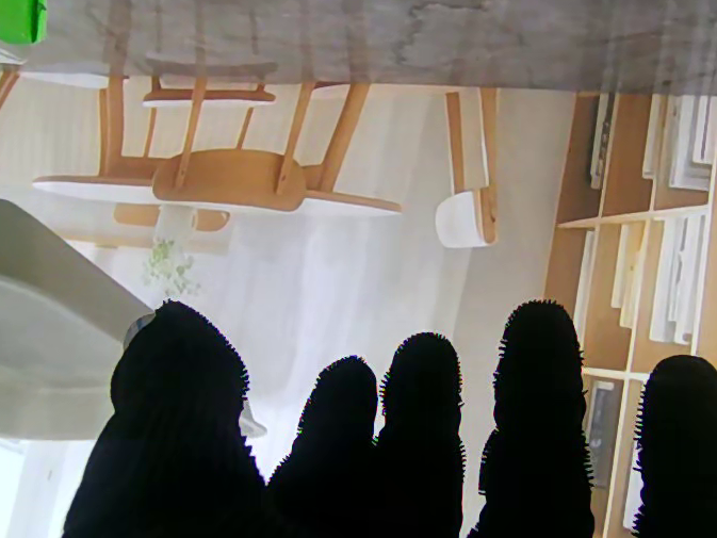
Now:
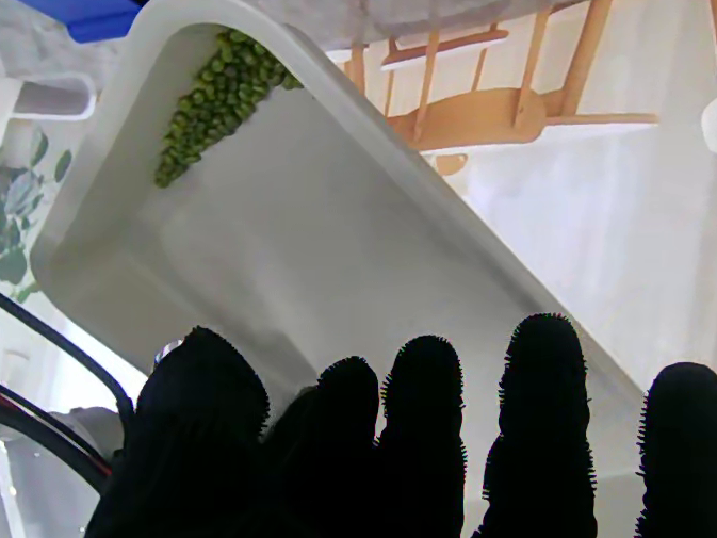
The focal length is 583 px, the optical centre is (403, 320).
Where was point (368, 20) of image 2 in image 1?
[126, 58]
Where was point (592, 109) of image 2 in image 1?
[347, 189]
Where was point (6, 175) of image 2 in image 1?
out of view
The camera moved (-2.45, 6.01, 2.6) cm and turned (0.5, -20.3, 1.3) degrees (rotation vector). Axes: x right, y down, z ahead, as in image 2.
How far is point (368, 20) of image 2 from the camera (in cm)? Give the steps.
Same point in image 1: (126, 58)
Lens distortion: small
Without the rotation = (126, 58) rotated by (-0.5, 20.3, -1.3) degrees = (346, 92)
Parallax in y = 92 - 20 = 72 px
Pixels from centre = 92 - 320 = -228 px
Depth = (focal length * move down - pixels from centre * move ahead) / parallax = (583 * 6.01 - (-228) * 2.6) / 72 = (3503.83 - (-592.8)) / 72 = 4096.63 / 72 = 56.9 cm
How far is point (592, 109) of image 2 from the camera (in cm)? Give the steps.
Same point in image 1: (347, 189)
Lens distortion: small
Without the rotation = (347, 189) rotated by (-0.5, 20.3, -1.3) degrees = (554, 190)
Parallax in y = 190 - 109 = 81 px
Pixels from centre = 190 - 320 = -130 px
Depth = (focal length * move down - pixels from centre * move ahead) / parallax = (583 * 6.01 - (-130) * 2.6) / 81 = (3503.83 - (-338)) / 81 = 3841.83 / 81 = 47.4 cm
